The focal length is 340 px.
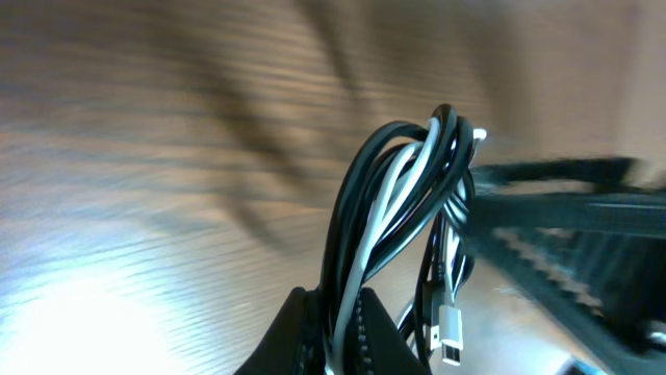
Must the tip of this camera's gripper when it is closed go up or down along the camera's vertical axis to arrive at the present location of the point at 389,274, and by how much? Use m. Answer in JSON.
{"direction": "down", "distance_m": 0.043}

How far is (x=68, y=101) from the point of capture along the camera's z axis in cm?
14.2

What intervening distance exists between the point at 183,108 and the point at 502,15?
1.094 feet

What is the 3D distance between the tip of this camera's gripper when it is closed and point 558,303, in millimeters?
75

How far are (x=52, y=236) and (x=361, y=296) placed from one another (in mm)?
144

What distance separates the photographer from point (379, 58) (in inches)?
9.80

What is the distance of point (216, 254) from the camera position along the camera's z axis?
0.196m

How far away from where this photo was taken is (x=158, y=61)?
16.1cm

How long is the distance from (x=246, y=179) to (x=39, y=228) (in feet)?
0.314

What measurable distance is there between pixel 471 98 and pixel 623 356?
11.03 inches

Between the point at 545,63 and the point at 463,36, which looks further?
the point at 545,63

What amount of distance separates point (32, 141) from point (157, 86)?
2.14 inches

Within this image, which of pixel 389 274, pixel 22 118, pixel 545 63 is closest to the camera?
pixel 22 118

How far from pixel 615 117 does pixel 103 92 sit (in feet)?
2.797

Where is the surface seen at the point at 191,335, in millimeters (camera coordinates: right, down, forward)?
(-83, 86, 195)

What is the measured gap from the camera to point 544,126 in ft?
1.511

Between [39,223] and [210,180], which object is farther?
[210,180]

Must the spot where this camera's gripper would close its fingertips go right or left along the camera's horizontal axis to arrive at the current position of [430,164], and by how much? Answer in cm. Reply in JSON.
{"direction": "right", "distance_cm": 3.2}

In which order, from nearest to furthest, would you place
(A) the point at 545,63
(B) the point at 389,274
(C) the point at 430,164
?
(C) the point at 430,164
(B) the point at 389,274
(A) the point at 545,63

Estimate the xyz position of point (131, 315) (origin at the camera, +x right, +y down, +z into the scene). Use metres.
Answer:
(-0.105, 0.065, 0.172)

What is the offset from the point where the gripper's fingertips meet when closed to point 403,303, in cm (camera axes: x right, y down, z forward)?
(6.5, 7.6, 22.5)

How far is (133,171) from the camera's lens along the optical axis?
0.531 ft

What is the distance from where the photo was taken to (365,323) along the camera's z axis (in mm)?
72

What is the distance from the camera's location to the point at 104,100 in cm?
15.0

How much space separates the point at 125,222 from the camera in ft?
0.536

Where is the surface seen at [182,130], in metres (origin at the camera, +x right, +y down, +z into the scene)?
(-0.078, -0.029, 0.173)

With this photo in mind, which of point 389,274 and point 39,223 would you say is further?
point 389,274
